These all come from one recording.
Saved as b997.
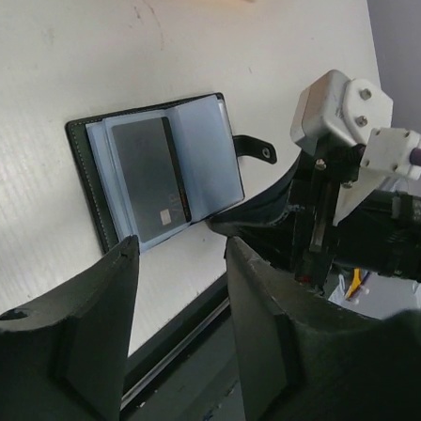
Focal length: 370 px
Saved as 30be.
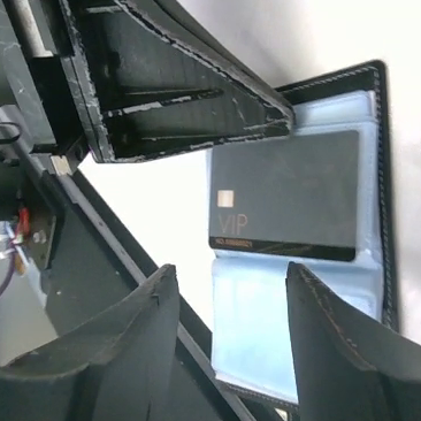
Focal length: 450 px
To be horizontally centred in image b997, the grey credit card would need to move right.
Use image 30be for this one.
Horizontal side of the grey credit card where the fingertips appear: left
